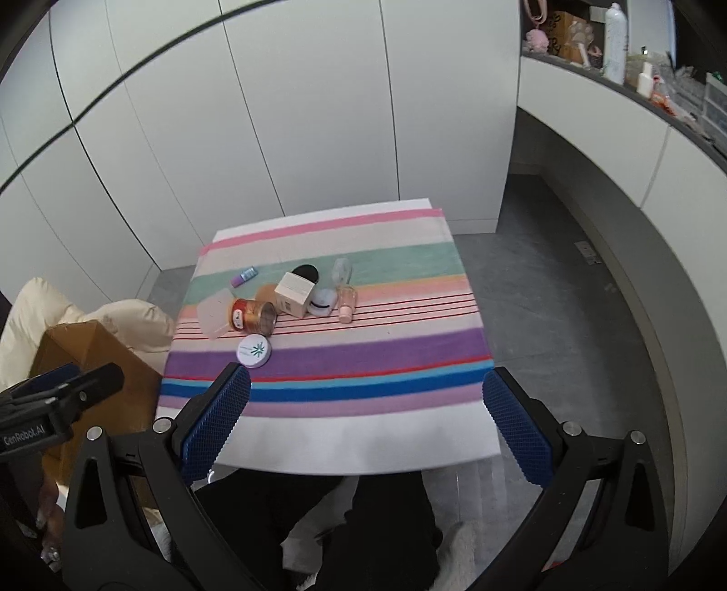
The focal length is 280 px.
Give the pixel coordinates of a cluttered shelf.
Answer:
[636, 68]

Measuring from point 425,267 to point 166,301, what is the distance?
1.309 meters

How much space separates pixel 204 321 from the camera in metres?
0.445

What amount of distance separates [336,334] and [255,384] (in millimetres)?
150

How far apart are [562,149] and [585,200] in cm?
34.5

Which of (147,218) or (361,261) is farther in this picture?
(147,218)

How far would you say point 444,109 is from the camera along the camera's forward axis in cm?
75.0

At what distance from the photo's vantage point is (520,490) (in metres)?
0.551

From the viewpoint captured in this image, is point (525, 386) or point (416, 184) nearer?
point (525, 386)

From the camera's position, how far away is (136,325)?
44.1 centimetres

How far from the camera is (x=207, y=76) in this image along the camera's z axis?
1.986ft

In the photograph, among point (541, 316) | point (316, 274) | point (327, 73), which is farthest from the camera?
point (541, 316)

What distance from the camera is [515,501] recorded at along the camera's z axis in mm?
533

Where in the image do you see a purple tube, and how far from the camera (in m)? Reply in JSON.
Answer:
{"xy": [244, 276], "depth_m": 0.516}

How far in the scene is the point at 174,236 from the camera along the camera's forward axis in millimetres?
1135

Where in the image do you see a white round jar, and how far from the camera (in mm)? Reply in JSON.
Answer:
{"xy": [255, 350], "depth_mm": 407}

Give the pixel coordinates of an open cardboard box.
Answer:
[82,350]

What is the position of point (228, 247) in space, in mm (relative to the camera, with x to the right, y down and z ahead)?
(-321, -93, 604)

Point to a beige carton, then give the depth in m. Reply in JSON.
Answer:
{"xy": [298, 293], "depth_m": 0.422}

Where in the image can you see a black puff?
(307,273)

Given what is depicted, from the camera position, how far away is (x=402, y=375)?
0.373 meters

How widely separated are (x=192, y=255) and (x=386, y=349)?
1.275m

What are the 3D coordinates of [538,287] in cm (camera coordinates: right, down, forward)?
(68.4, 0.1, 95.1)
